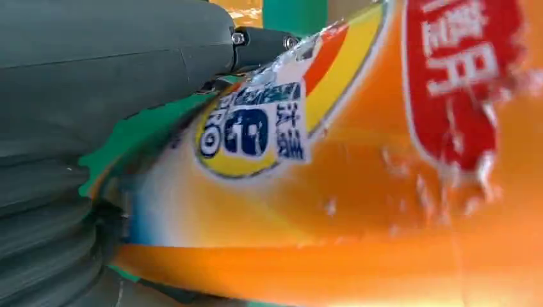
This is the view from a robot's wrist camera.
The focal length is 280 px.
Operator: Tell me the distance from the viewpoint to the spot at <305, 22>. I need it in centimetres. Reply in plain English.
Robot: Somewhere near 65.2 centimetres.
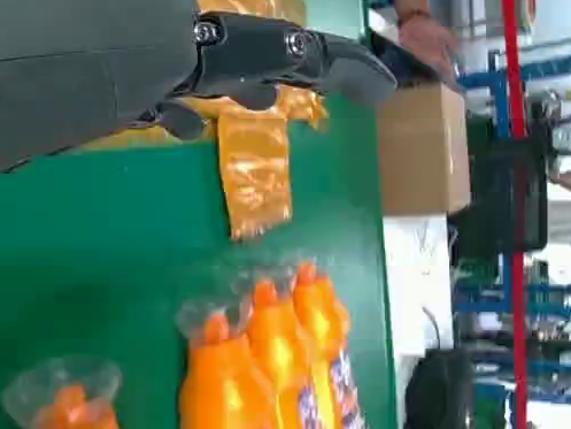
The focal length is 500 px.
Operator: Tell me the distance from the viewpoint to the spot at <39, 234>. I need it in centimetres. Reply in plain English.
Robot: Somewhere near 29.2 centimetres.
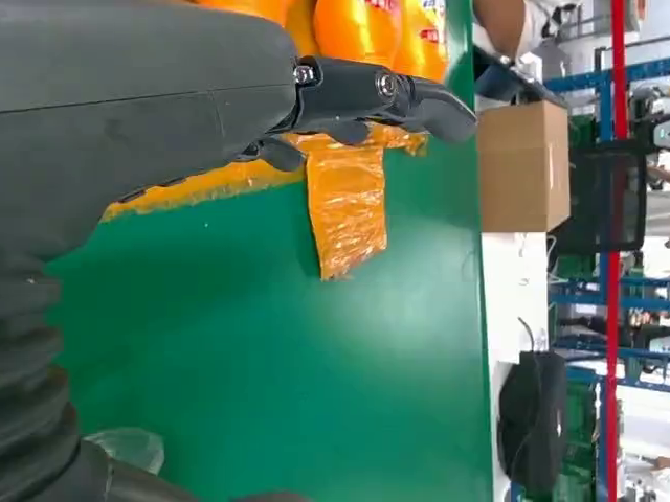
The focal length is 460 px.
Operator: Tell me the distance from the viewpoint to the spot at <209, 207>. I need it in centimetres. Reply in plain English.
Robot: Somewhere near 32.5 centimetres.
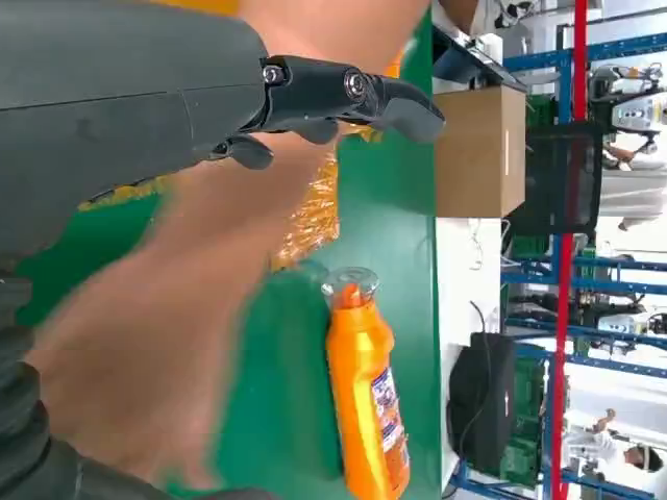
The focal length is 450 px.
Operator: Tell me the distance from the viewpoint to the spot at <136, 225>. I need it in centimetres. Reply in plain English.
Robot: Somewhere near 29.7 centimetres.
